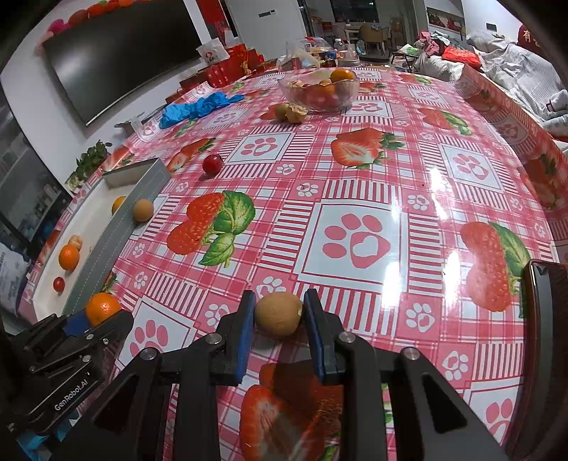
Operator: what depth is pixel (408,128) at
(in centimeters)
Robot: 21.2 cm
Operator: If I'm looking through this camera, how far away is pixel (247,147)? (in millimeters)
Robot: 260 mm
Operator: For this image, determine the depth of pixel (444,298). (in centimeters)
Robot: 10.5 cm
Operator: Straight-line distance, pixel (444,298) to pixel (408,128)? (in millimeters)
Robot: 217 mm
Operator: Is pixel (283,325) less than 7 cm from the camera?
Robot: Nope
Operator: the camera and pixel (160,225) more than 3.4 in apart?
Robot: Yep
